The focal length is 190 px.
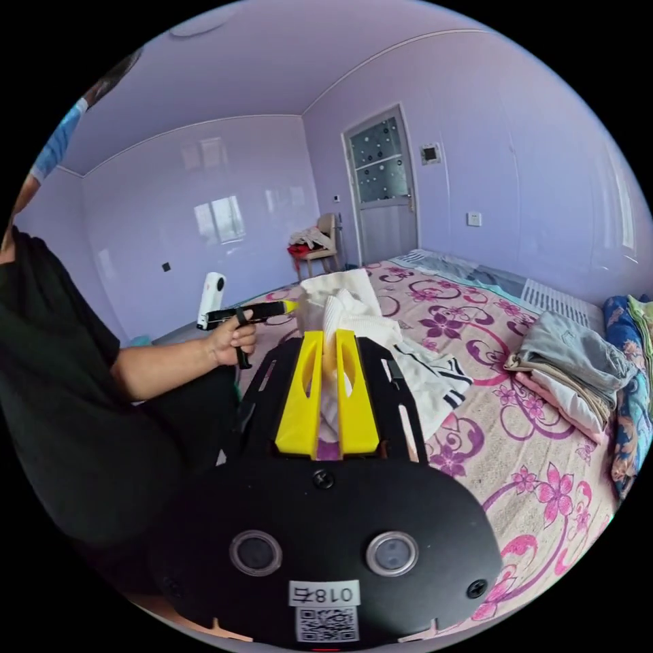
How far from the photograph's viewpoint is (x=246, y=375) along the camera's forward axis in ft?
1.765

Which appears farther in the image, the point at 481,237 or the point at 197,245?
the point at 197,245

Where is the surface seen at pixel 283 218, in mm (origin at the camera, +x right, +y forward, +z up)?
(-638, 2565, 1742)

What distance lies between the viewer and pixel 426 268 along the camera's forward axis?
46.04 inches

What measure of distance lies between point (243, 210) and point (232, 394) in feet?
9.090

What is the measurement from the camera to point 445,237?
1.378m

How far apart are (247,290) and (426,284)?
252.9 centimetres

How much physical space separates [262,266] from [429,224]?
2280 millimetres

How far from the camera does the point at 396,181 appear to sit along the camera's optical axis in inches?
59.64

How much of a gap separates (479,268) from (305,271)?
2322mm

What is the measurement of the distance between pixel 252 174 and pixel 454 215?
266.4 cm

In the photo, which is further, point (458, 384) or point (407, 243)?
point (407, 243)

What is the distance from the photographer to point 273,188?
91.47 inches

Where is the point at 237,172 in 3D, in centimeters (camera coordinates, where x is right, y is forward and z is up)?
(-125.3, 200.1, 229.4)

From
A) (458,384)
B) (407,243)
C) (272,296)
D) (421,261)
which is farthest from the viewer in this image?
(407,243)

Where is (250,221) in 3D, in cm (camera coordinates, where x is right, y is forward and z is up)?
(-108.1, 238.4, 161.5)

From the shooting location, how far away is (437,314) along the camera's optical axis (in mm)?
668

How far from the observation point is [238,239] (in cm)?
241.2

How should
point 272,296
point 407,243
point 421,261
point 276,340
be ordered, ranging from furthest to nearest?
point 407,243 > point 421,261 > point 272,296 > point 276,340

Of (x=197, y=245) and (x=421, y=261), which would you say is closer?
(x=421, y=261)

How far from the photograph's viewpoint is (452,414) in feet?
1.140

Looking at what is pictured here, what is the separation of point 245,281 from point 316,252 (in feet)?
3.754

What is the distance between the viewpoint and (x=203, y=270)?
2.339 m
